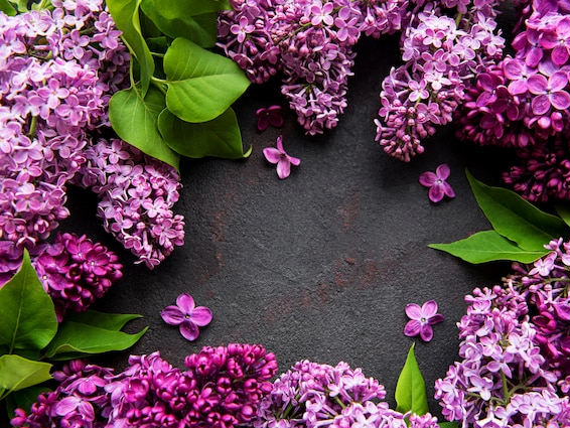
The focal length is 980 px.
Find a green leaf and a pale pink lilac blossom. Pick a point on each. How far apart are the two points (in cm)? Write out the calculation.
Green leaf: pixel (488, 249), depth: about 43.3 cm
Pale pink lilac blossom: pixel (422, 319), depth: about 43.9 cm
Difference across the image: about 4.3 cm
Depth difference = 43.9 - 43.3 = 0.6 cm
Distance = sqrt(difference across the image^2 + depth difference^2) = sqrt(4.3^2 + 0.6^2) = 4.3 cm
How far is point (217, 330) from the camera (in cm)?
43.6
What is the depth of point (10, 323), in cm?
39.1
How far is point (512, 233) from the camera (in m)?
0.433
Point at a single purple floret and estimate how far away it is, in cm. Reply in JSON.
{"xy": [187, 316], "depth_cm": 43.3}
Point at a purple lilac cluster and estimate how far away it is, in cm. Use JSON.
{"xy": [134, 198], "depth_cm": 41.0}
